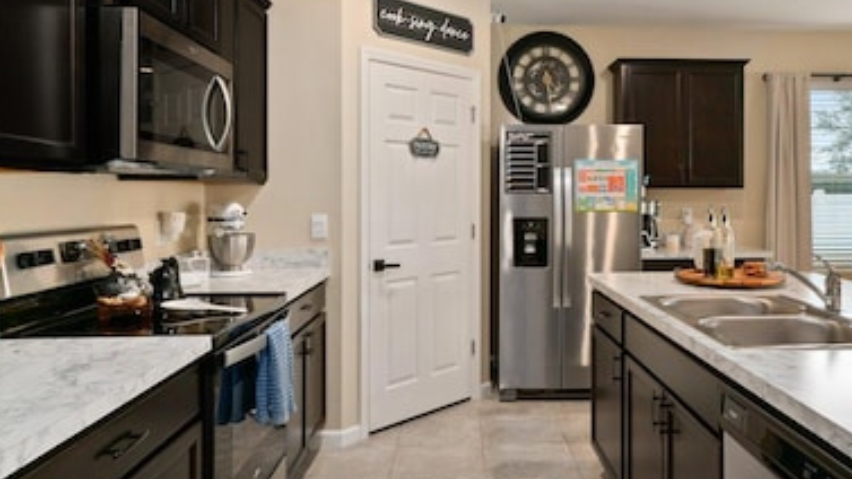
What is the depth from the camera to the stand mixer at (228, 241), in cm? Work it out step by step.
Edges: (231, 201), (231, 272)
Actual size across the line of sight ≈ 34.6 cm
Size in the image = 272 − 201 = 71 px
Focal length ≈ 660 px
Depth = focal length × actual size ÷ size in the image = 660 × 34.6 ÷ 71 = 321.6 cm
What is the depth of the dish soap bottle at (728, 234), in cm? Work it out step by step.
Edges: (727, 209), (726, 269)
Actual size across the line of sight ≈ 24.8 cm
Size in the image = √((727 − 726)² + (269 − 209)²) = 60 px
Depth = focal length × actual size ÷ size in the image = 660 × 24.8 ÷ 60 = 272.8 cm
